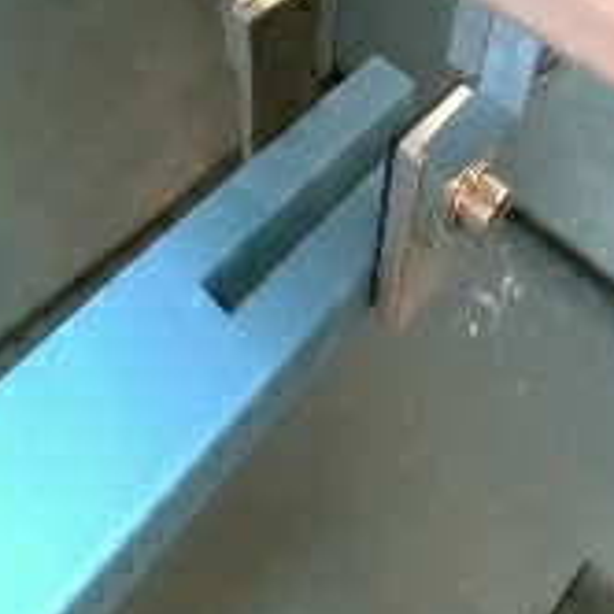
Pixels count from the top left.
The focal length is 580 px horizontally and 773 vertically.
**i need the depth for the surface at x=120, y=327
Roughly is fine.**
Somewhere near 12 cm.

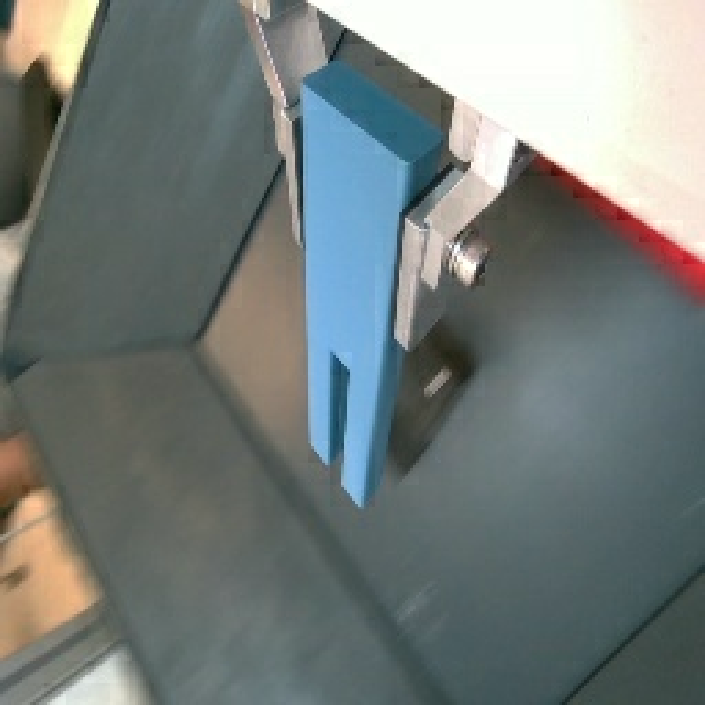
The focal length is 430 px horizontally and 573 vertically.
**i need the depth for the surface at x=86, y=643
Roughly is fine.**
Somewhere near 47 cm.

